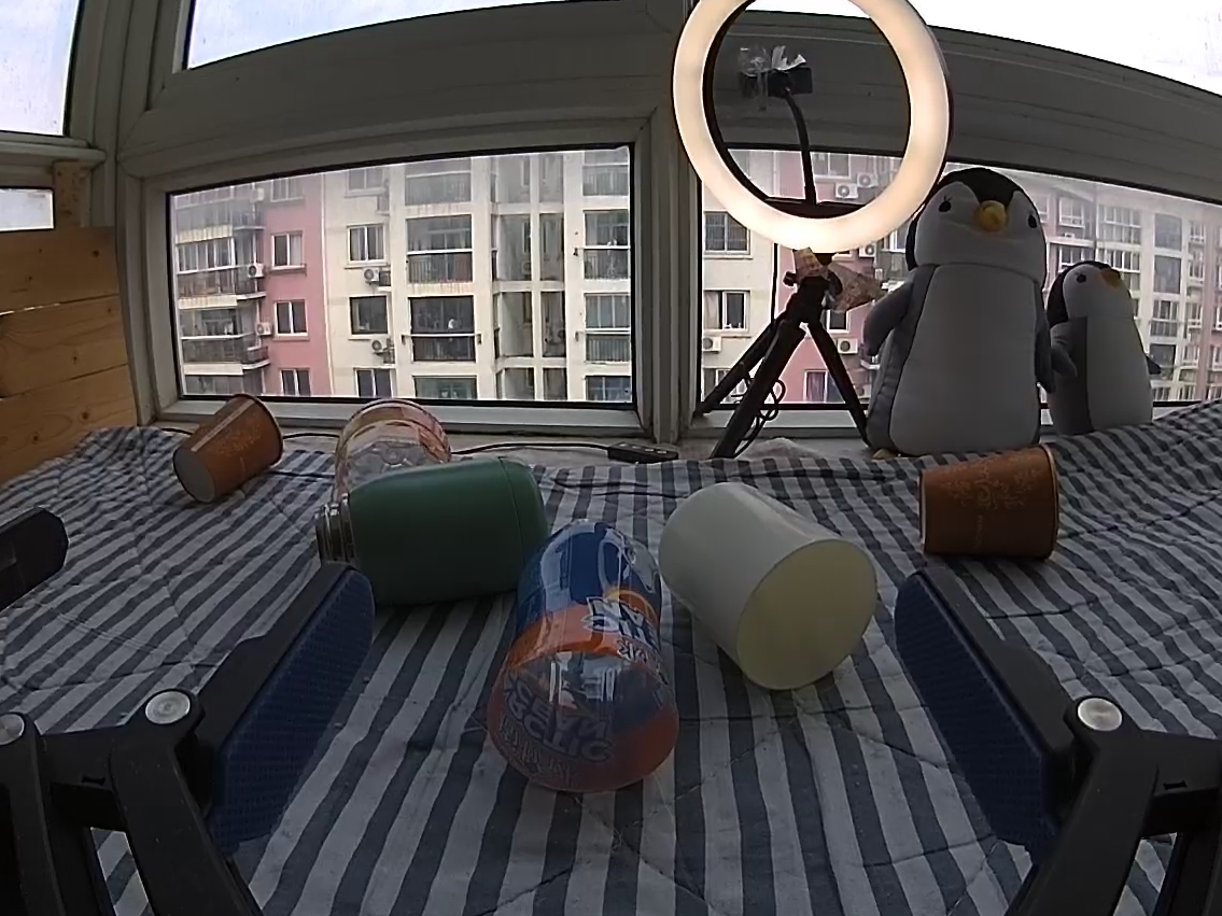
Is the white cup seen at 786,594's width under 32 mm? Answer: no
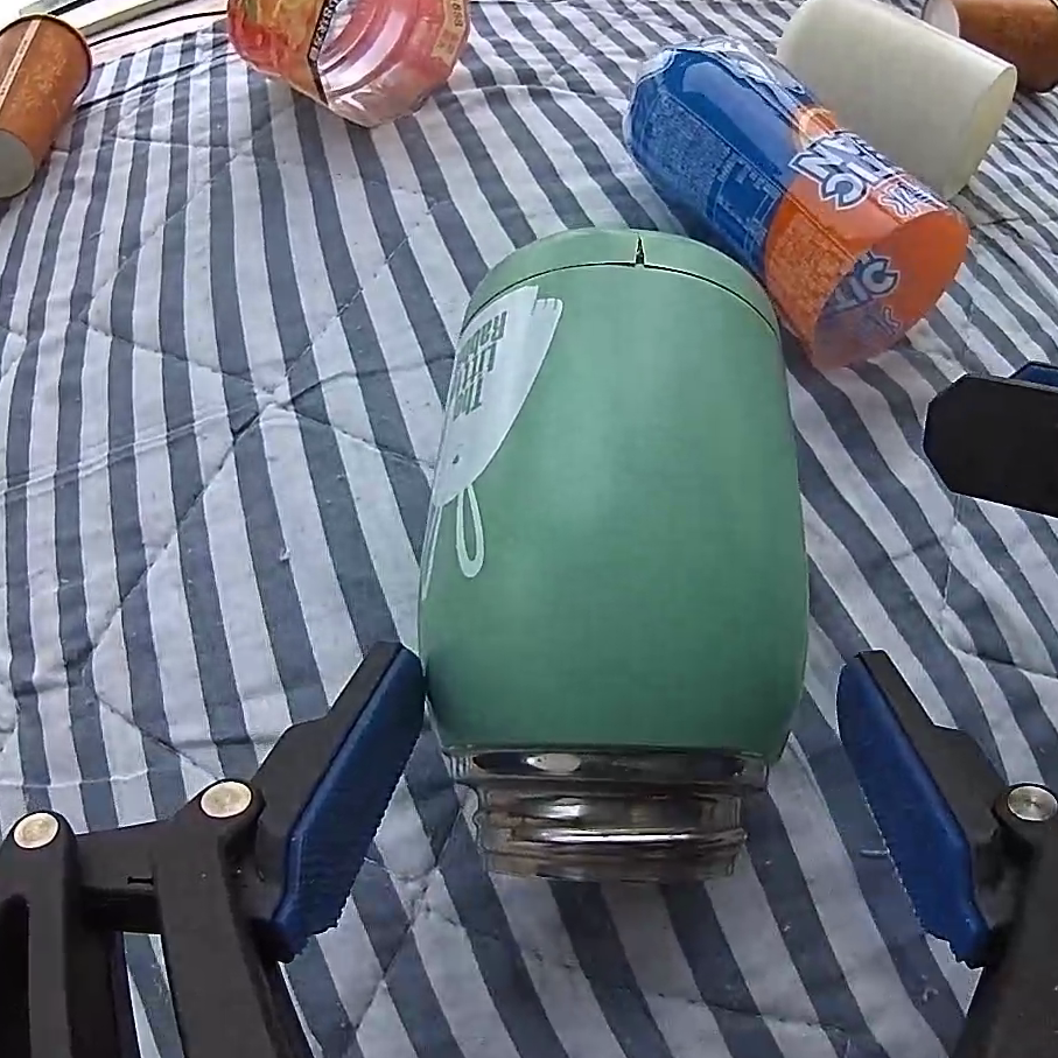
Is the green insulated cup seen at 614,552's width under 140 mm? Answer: yes
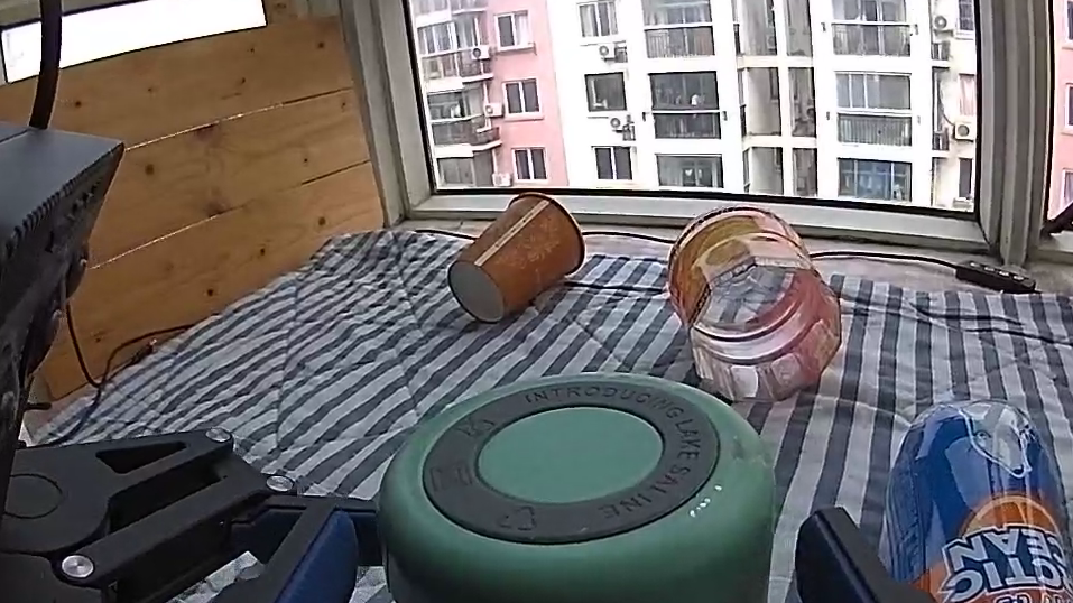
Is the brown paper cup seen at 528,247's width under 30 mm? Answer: no
